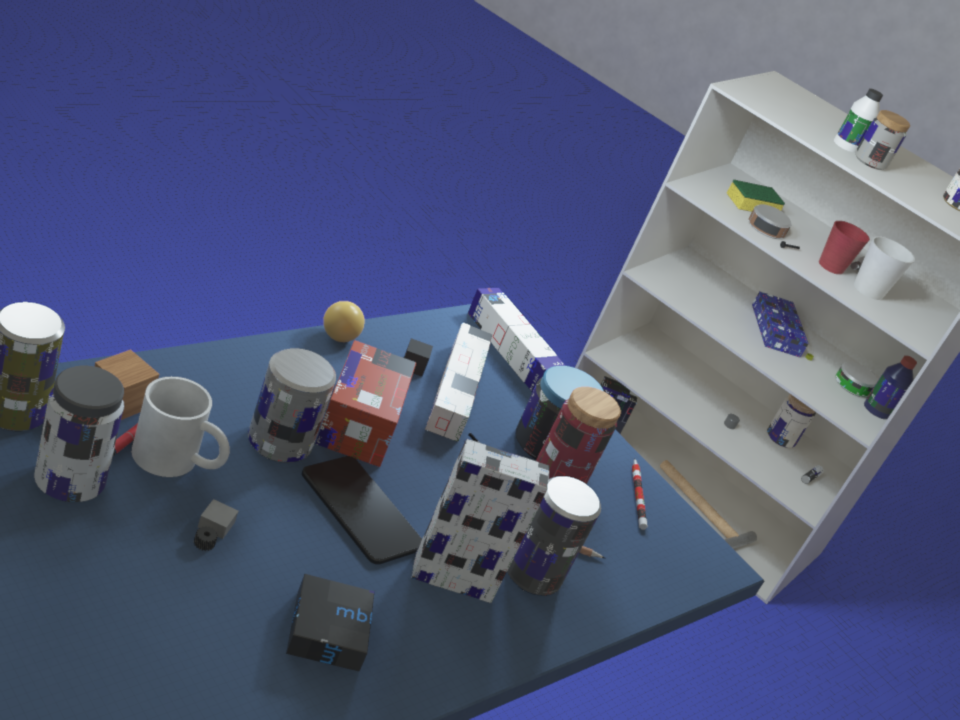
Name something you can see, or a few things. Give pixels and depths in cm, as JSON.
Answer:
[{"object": "block", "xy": [218, 518], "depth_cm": 125.4}, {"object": "jar", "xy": [79, 433], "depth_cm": 117.0}]

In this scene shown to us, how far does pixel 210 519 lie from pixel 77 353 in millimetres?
1512

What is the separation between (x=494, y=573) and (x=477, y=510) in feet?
0.28

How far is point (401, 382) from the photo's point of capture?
1.46 m

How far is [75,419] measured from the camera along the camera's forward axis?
1.16m

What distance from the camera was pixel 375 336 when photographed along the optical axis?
1.64 m

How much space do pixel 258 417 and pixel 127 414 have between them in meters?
0.14

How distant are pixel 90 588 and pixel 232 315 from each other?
71.70 inches

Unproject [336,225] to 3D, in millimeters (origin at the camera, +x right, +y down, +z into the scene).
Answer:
(-396, -371, 3430)

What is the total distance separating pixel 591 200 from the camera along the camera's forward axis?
13.545 feet

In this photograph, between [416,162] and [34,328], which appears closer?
[34,328]

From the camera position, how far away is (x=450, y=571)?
1.29m

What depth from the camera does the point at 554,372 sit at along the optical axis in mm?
1527

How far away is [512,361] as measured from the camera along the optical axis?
1685mm

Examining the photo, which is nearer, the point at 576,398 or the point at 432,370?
the point at 576,398

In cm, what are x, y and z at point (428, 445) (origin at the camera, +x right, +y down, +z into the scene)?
(-6.2, 10.3, 149.1)

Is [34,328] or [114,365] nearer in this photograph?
[34,328]

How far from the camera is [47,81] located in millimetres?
3526
